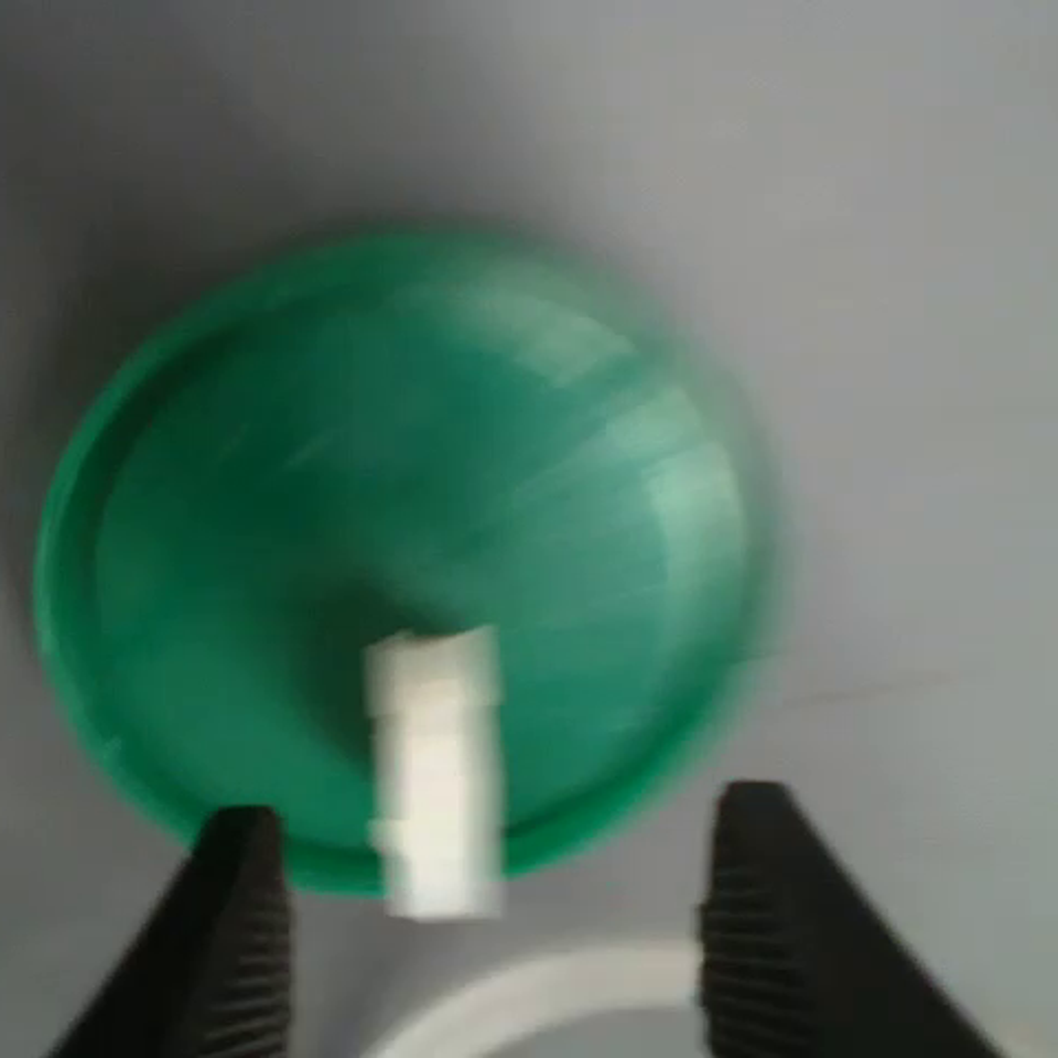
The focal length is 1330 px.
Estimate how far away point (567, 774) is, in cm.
17.4
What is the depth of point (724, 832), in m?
0.163
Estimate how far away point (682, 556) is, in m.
0.160
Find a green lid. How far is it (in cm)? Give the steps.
Position in the image: (389, 435)
Endpoints: (81, 430), (721, 686)
Apparent size = sqrt((721 - 81)^2 + (686 - 430)^2) = 689 px
True size ≈ 8.4 cm
Depth = focal length * true size / apparent size = 1330 * 8.4 / 689 = 16.2 cm
